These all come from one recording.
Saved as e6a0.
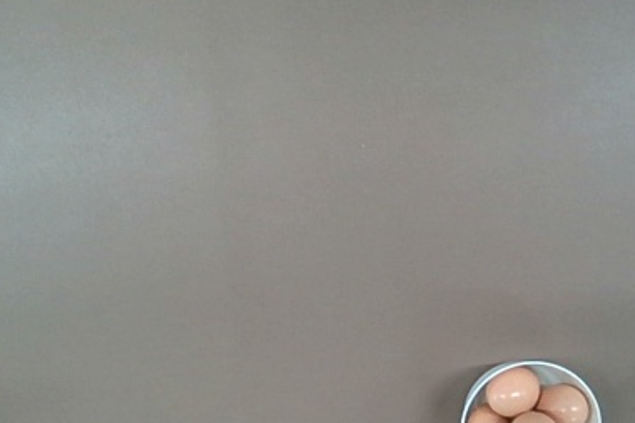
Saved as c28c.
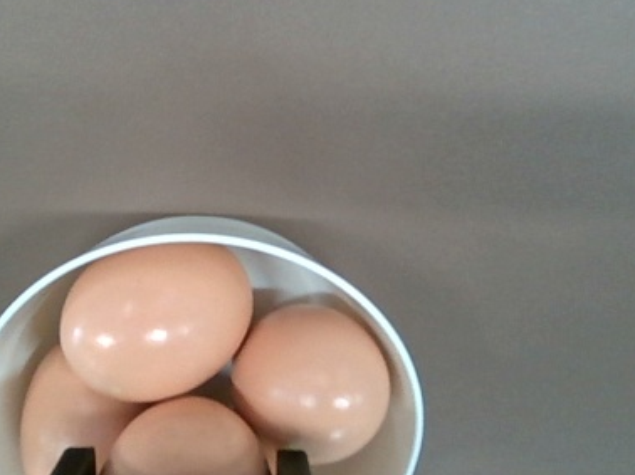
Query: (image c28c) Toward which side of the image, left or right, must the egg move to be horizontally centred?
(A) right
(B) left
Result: (A) right
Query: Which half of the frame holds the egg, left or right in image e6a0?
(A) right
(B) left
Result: (A) right
